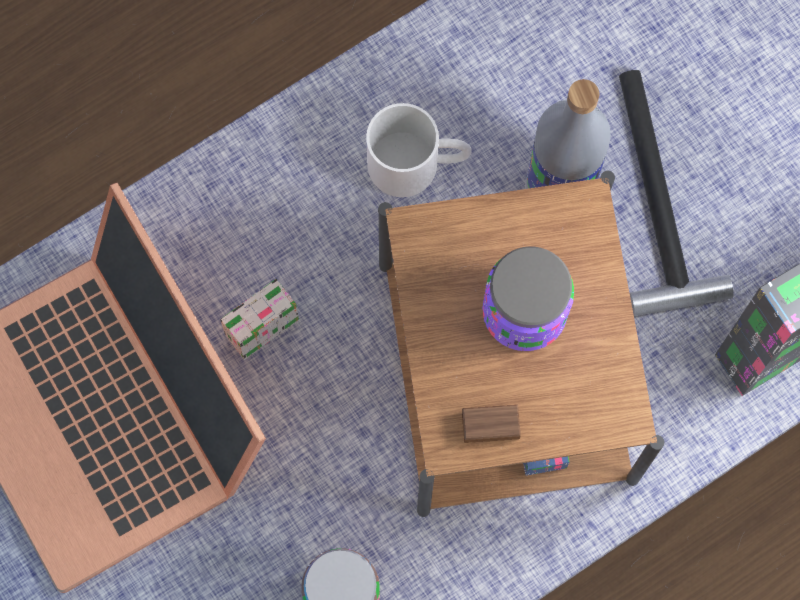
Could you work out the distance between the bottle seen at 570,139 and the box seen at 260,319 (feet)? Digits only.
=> 1.3
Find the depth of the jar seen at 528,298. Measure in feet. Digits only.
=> 6.3
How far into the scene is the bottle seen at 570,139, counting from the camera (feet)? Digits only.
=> 6.7
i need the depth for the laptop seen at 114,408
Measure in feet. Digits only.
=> 7.2
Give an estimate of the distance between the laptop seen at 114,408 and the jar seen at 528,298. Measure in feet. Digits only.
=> 1.7
